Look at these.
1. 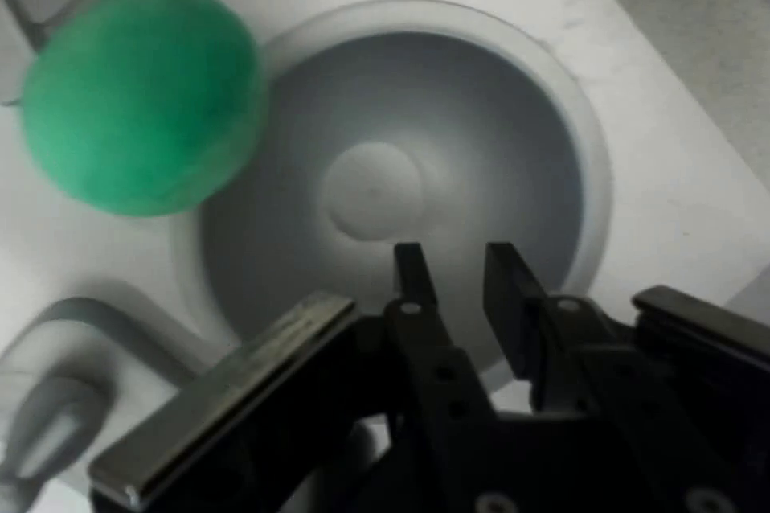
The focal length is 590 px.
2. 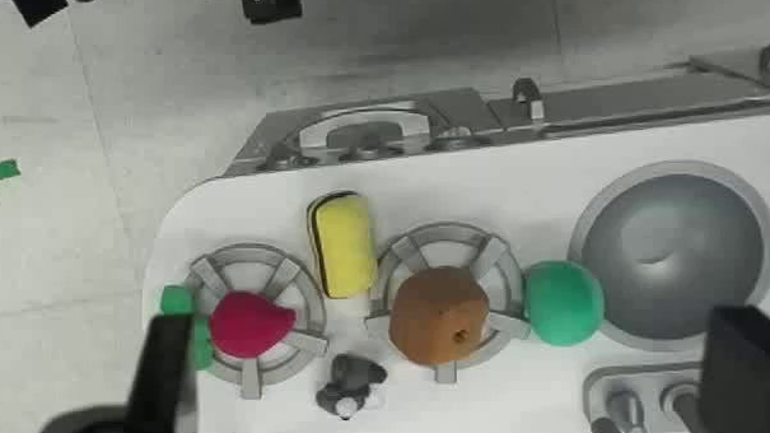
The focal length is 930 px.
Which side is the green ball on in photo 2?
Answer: right
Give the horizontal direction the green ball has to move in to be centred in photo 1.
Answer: right
